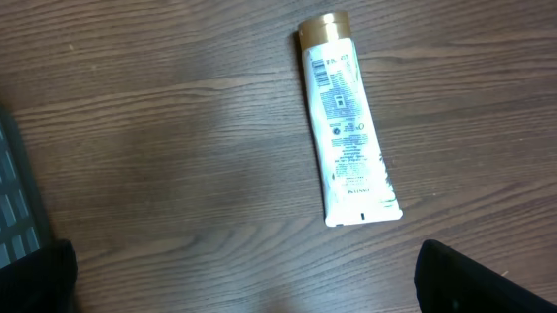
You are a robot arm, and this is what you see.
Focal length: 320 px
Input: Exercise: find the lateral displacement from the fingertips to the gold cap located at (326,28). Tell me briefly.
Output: 7.8 cm to the right or so.
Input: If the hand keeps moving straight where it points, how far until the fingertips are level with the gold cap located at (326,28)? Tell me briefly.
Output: 23.9 cm or so.
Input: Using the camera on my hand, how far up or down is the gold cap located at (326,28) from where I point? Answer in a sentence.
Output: Move 3.8 cm up.
